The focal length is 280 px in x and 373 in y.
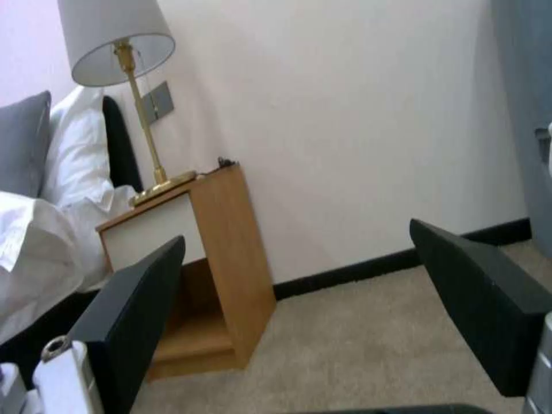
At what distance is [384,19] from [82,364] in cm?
95.1

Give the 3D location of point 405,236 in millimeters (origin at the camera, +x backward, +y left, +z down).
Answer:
(-923, -421, 78)

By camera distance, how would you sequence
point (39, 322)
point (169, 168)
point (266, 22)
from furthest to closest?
point (169, 168) → point (266, 22) → point (39, 322)

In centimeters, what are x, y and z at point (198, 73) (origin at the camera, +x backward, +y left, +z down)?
(-106.2, 28.9, -36.8)

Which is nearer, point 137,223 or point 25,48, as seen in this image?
point 137,223

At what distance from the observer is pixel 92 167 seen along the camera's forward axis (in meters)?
1.068

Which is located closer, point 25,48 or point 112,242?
point 112,242

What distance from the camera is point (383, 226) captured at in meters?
0.938

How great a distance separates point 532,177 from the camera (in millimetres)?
693

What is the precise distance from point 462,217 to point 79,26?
118.3 centimetres

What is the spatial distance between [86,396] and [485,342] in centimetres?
11.0

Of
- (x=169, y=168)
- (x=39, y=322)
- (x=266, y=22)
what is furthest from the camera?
(x=169, y=168)

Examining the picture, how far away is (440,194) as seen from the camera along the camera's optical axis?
86.5 centimetres

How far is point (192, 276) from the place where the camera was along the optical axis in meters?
1.181

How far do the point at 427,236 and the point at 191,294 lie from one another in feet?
3.912

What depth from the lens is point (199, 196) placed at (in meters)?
0.800

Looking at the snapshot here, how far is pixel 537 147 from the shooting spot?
592mm

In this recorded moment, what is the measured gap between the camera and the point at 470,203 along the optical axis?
2.766 ft

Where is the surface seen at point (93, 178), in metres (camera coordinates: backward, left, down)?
(-1.058, 0.683, -0.072)

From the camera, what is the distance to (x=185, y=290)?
118.7 cm

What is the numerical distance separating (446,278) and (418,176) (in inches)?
34.05

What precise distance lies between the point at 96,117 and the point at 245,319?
2.779 feet

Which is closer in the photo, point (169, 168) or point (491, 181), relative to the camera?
point (491, 181)
